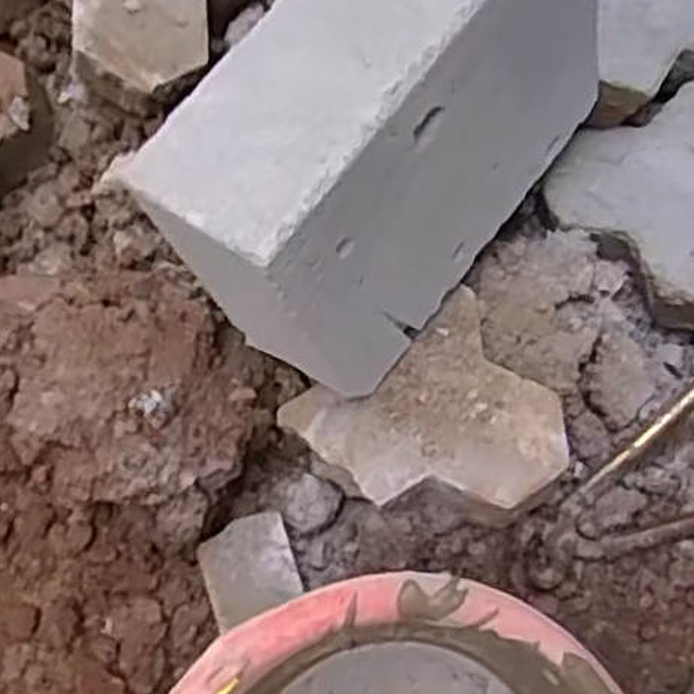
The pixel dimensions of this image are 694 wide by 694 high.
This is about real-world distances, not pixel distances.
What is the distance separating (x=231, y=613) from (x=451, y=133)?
360 mm

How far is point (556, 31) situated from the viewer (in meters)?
0.60

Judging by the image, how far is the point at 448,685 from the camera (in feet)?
1.95

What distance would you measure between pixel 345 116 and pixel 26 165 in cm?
39.9

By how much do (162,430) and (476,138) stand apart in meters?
0.27

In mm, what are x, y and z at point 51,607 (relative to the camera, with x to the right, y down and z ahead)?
(-216, 194, 711)

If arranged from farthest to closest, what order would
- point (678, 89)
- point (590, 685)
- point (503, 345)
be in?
1. point (678, 89)
2. point (503, 345)
3. point (590, 685)

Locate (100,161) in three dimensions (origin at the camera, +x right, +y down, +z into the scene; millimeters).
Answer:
(-196, -147, 806)

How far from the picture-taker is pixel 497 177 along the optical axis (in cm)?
63.8

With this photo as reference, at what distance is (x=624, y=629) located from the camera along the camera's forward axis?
2.187ft

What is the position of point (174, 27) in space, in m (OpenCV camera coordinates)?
(-0.126, -0.238, 0.750)

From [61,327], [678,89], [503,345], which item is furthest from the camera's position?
[678,89]

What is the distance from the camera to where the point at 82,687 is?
0.67 m

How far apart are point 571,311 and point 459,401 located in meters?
0.14

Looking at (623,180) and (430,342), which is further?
(623,180)

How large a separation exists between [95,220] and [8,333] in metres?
0.18

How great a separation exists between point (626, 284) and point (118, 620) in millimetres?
474

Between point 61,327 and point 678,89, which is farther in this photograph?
point 678,89

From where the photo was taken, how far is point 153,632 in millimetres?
688

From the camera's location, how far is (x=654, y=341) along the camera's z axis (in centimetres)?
76.4

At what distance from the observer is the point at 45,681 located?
0.71 m

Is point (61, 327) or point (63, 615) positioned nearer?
point (61, 327)

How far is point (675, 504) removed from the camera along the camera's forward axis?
26.48 inches
